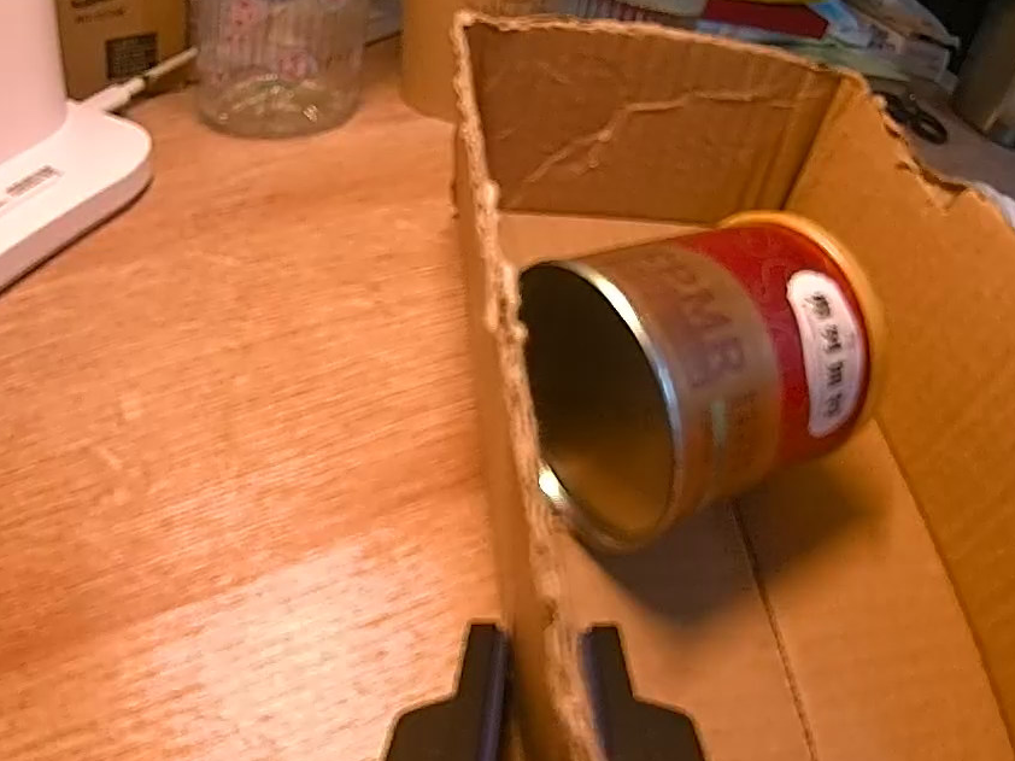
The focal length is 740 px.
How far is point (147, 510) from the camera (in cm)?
13.5
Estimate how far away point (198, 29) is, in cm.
20.6
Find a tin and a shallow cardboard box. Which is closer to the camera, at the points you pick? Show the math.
Tin: pixel (696, 363), depth ≈ 11.5 cm
Shallow cardboard box: pixel (991, 614), depth ≈ 15.0 cm
Compare the depths: 11.5 < 15.0
Closer: tin
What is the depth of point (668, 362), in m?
0.11
